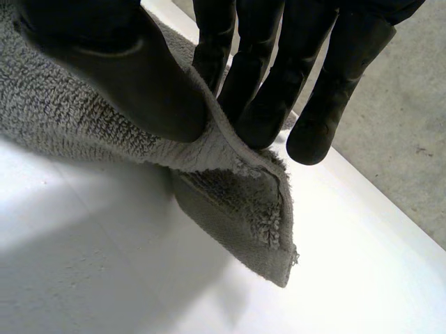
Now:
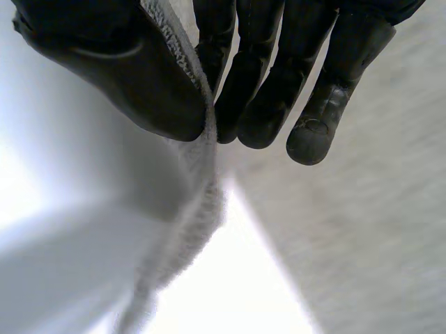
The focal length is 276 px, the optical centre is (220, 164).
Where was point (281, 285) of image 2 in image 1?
[391, 212]
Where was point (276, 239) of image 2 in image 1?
[365, 170]
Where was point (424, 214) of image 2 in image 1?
out of view
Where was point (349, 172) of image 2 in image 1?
[437, 65]
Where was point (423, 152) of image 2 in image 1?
out of view
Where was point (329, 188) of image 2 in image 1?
[416, 92]
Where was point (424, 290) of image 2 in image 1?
out of view
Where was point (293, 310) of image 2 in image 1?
[413, 235]
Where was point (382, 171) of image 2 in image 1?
out of view
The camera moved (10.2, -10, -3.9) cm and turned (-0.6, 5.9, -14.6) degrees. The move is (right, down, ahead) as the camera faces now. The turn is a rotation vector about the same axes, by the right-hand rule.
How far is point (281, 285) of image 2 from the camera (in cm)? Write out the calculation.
Match in image 1: (391, 212)
Lens distortion: small
With the camera's turn undone = (391, 212) rotated by (0.6, -5.9, 14.6) degrees = (338, 242)
Disparity in x = 338 - 281 = 57 px
Pixels from centre = 338 - 220 = 118 px
Depth = (focal length × move right - pixels from centre × move ahead) / disparity = (276 × 10.2 - 118 × (-3.9)) / 57 = (2815.2 - (-460.2)) / 57 = 3275.4 / 57 = 57.5 cm
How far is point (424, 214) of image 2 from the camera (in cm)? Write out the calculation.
Match in image 1: out of view, so can't triangulate
Depth ≈ 50.3 cm
